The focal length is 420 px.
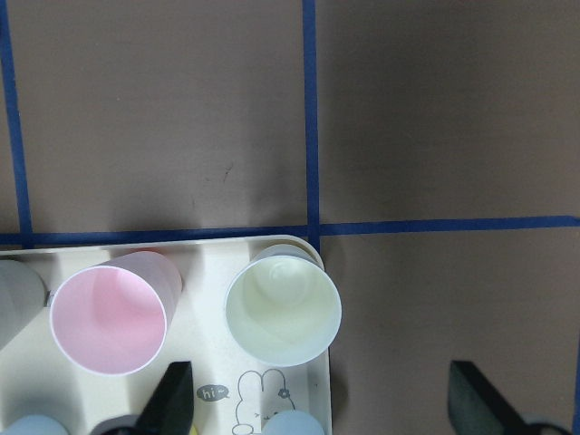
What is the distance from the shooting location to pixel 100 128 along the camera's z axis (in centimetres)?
33.6

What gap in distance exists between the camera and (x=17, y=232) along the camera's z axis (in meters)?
0.348

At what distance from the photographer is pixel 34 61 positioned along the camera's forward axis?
327mm

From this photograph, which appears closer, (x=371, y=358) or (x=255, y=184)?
(x=255, y=184)

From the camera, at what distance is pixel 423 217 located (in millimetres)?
353

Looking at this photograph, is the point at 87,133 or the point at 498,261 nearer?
the point at 87,133

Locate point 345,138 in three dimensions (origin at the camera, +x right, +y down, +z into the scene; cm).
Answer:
(4.3, -6.6, 34.1)

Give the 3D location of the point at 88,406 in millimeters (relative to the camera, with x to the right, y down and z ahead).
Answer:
(-181, 166, 372)

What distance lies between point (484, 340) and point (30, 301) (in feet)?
1.249

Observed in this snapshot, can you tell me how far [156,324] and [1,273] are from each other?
0.120 metres

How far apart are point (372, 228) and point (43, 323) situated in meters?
0.292

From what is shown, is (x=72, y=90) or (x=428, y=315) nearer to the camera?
(x=72, y=90)

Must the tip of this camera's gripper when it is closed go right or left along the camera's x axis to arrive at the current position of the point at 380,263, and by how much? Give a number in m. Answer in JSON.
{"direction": "right", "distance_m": 0.063}

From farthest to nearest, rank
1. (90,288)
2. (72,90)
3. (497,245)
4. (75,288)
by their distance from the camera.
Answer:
1. (497,245)
2. (72,90)
3. (90,288)
4. (75,288)

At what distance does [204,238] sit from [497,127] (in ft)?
0.845

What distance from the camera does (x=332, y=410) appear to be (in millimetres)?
381

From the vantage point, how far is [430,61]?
33.3 centimetres

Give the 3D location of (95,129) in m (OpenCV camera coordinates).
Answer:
(-0.157, -0.072, 0.336)

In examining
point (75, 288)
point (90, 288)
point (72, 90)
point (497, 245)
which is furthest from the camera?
point (497, 245)

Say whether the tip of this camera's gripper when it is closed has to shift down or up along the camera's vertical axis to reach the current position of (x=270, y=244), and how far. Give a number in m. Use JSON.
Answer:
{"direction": "up", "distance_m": 0.036}

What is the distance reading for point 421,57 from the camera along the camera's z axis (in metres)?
0.332

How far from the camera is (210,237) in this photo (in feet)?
1.158

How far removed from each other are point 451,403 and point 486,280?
24.7 cm

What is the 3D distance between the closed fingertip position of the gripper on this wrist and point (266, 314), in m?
0.191

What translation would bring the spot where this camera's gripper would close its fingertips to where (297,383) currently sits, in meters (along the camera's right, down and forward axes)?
(-0.008, 0.089, 0.215)

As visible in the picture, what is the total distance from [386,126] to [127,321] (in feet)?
0.858

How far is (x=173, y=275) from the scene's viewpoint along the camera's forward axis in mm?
332
